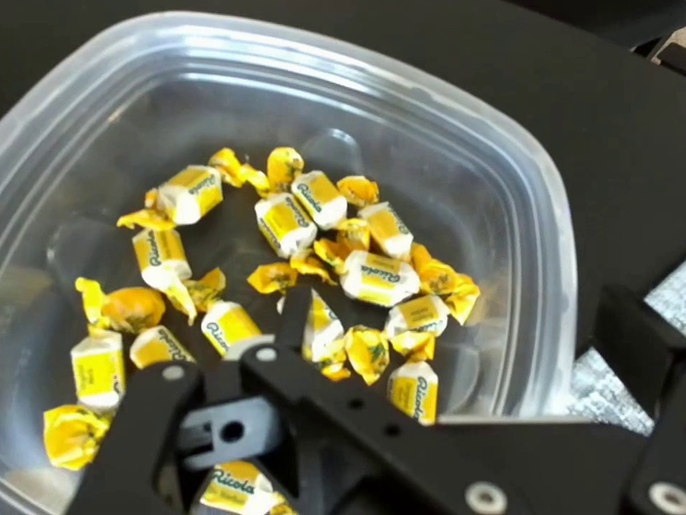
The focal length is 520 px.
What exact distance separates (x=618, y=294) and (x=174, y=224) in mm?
149

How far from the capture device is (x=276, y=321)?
0.192m

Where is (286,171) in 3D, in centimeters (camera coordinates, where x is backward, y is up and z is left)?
(-20.9, 3.4, 2.2)

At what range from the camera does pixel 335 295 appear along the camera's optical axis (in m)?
0.196

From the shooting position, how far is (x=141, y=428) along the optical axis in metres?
0.093

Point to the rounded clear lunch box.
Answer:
[471,172]

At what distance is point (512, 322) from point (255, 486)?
0.336ft

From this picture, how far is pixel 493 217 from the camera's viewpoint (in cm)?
19.9

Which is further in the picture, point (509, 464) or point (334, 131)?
point (334, 131)

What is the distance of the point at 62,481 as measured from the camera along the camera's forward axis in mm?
162

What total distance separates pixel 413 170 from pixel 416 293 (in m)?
0.051

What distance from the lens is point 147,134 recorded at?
0.201 m

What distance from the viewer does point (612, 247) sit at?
0.708 feet

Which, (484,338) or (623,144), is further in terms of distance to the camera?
(623,144)

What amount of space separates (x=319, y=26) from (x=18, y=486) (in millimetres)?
216

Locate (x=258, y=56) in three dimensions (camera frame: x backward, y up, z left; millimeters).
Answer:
(-191, 73, 30)

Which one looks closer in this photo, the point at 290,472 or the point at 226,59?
the point at 290,472

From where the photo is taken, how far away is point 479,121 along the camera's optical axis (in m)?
0.185
